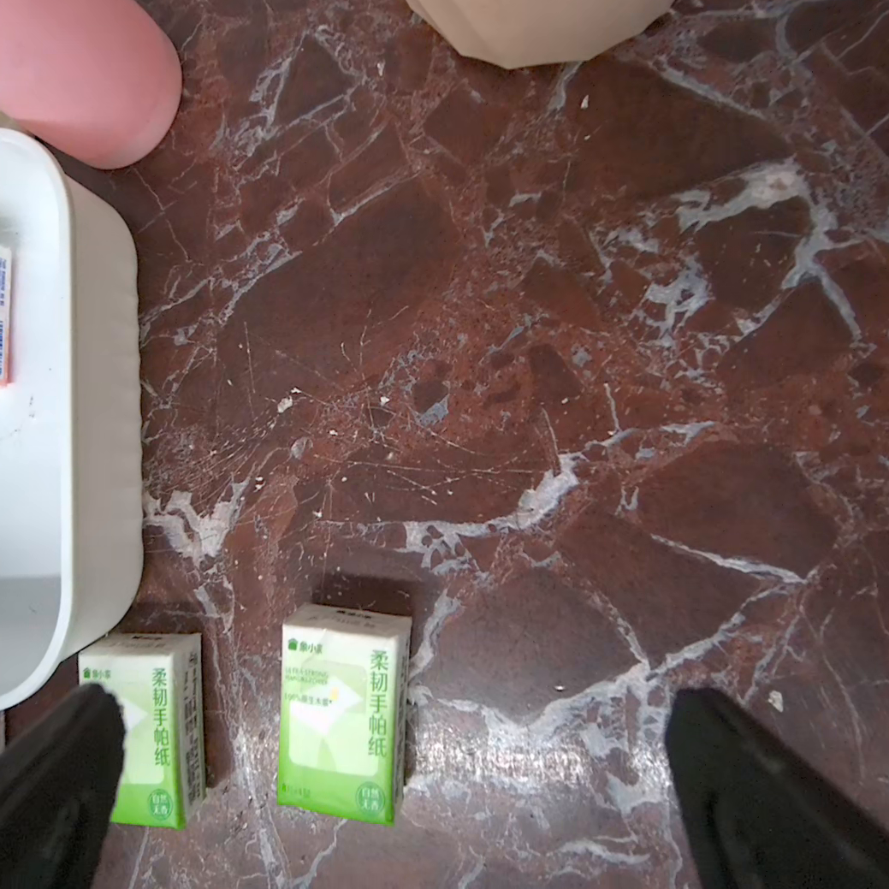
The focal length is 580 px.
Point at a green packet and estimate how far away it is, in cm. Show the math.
Position in the image: (340, 648)
Endpoints: (281, 710), (401, 717)
Size in pixels = sqrt((401 - 281)^2 + (717 - 710)^2) = 120 px
Real size ≈ 5.3 cm
Distance from the camera = focal length * real size / size in pixels = 580 * 5.3 / 120 = 25.6 cm
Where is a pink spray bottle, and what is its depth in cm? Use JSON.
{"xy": [21, 14], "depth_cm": 24.3}
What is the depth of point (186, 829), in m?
0.29
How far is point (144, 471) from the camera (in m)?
0.31
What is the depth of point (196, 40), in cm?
32.3
